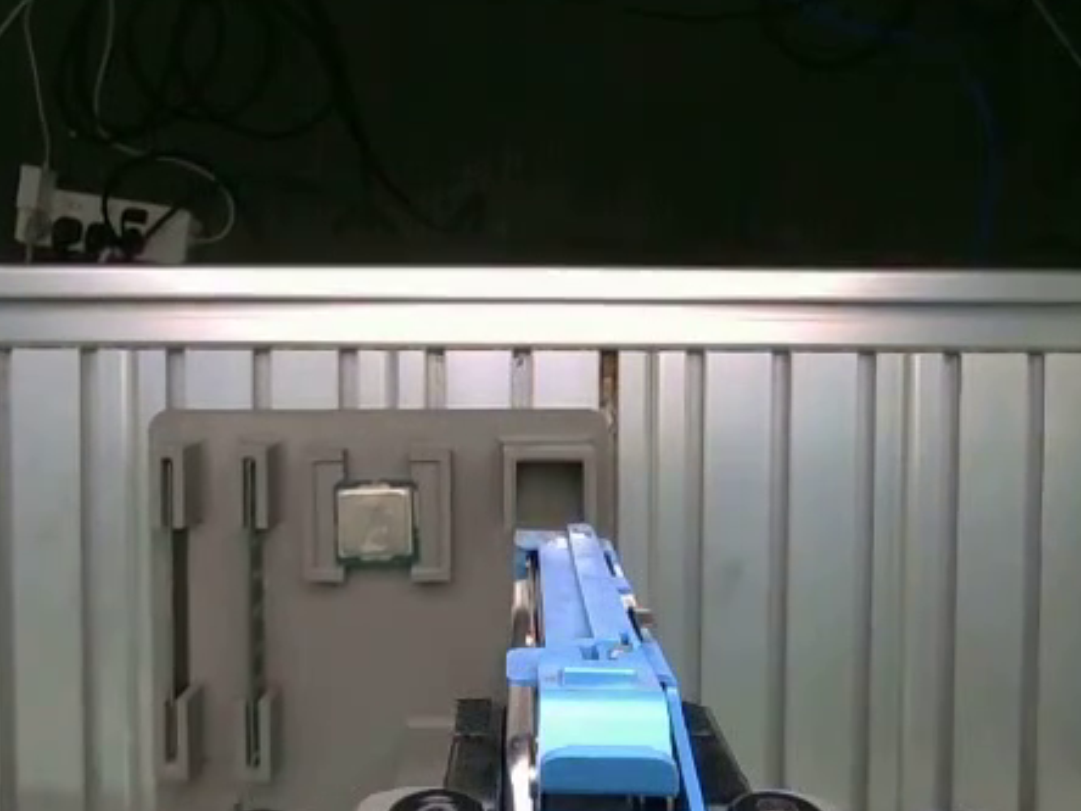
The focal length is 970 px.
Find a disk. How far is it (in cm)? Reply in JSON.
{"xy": [583, 624], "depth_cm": 16.3}
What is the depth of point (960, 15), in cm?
126.8
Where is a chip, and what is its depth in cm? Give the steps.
Pixel: (373, 524)
Edge pixels: (334, 522), (415, 522)
Apparent size = 415 − 334 = 81 px
Actual size ≈ 3.5 cm
Distance = focal length × actual size / apparent size = 970 × 3.5 / 81 = 41.9 cm
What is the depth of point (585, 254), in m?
1.268
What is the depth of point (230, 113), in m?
1.252
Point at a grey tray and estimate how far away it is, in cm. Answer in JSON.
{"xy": [234, 451], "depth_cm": 42.6}
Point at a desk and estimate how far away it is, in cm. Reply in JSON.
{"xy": [962, 505], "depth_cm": 44.5}
